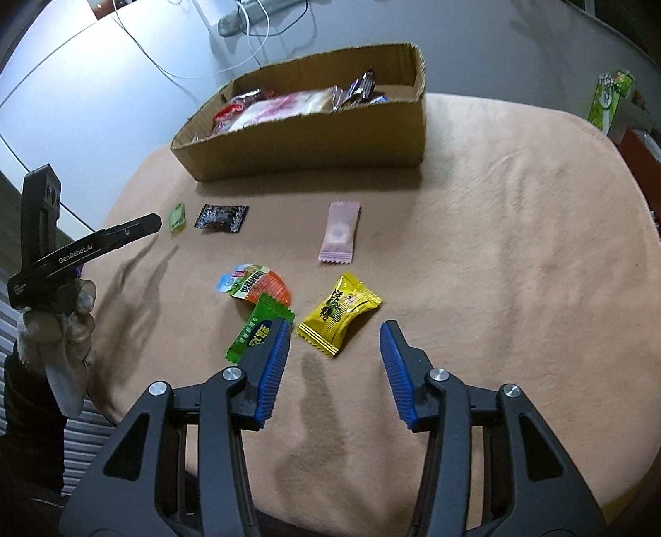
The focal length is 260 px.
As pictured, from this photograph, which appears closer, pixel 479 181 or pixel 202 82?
pixel 479 181

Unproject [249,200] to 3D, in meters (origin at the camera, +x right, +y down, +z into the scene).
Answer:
(-0.075, -0.063, 0.223)

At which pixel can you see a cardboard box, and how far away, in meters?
[314,140], 0.177 meters

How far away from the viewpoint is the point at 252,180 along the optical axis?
0.772ft

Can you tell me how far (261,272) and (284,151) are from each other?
104 millimetres

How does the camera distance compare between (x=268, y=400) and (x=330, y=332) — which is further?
(x=330, y=332)

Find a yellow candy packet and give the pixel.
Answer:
(339,314)

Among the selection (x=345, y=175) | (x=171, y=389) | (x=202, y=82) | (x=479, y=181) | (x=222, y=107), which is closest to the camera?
(x=171, y=389)

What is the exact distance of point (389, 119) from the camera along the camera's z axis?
14.6 cm

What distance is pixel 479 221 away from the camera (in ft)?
0.496

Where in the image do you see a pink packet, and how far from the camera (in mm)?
(340, 238), 171 mm

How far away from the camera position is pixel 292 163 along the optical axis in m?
0.210

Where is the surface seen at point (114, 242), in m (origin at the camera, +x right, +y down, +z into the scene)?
(-0.187, -0.021, 0.161)

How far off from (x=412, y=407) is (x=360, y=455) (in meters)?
0.069

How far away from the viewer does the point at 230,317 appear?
169 millimetres

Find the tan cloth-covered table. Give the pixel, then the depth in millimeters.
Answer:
(517, 248), 135 millimeters

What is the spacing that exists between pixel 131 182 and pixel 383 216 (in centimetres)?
50.1

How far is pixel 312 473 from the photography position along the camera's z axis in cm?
10.8

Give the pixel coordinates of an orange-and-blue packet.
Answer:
(256, 282)

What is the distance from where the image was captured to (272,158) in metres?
0.206

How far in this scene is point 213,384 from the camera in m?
0.070

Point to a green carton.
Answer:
(608, 99)

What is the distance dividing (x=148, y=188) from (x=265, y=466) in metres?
0.410
